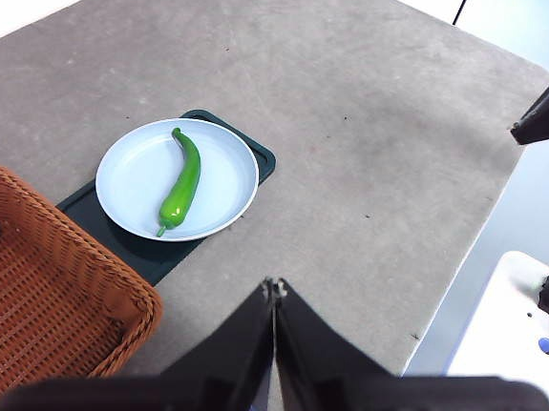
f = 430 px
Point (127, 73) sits 0.698 meters from the camera.
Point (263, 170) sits 0.601 meters from the camera.
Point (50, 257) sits 0.479 meters from the camera.
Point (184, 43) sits 0.756 meters from the camera.
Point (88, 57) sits 0.710 meters from the camera.
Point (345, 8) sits 0.871 meters from the camera.
